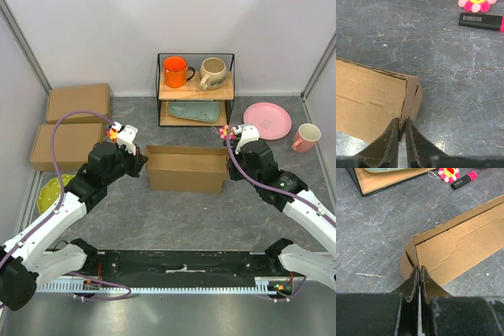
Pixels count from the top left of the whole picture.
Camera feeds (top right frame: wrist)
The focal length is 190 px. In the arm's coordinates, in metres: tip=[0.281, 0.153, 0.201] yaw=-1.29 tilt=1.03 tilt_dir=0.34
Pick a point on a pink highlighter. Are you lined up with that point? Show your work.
Pink highlighter: pixel (490, 21)
Where the gripper would land, going straight down: (402, 123)
Gap right in the picture ≈ 0.138 m
Gap up in the picture ≈ 0.180 m
Picture right, in the arm's axes = (cos(yaw), sin(yaw)) = (cos(-1.29), sin(-1.29)) = (0.277, -0.961)
Picture up, in the arm's axes = (-sin(yaw), cos(yaw)) = (0.961, 0.277)
Move = gap right × picture right + gap up × picture up = 0.138 × (0.277, -0.961) + 0.180 × (0.961, 0.277) = (0.211, -0.083) m
Target = tip + move = (0.281, 0.153) + (0.211, -0.083) = (0.492, 0.070) m
Distance to move = √(0.211² + (-0.083)²) = 0.227 m
Lined up (within 0.02 m)? 0.227 ≥ 0.02, so no
